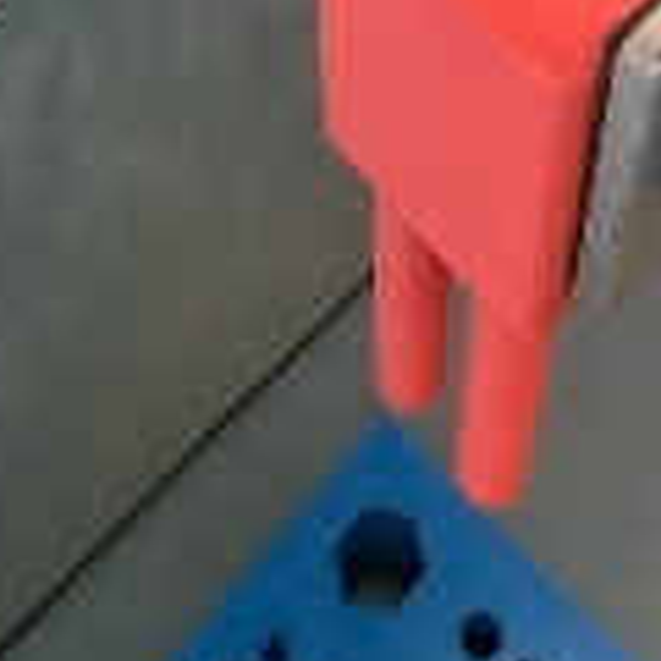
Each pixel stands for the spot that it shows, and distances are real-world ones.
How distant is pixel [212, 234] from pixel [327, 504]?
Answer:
0.147 m.
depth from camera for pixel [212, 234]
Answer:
0.502 m.
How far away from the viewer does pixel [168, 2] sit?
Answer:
0.490 m.
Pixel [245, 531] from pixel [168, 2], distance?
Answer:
0.223 m.
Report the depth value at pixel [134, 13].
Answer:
0.482 m.
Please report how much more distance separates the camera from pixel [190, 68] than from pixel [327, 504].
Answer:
0.073 m.
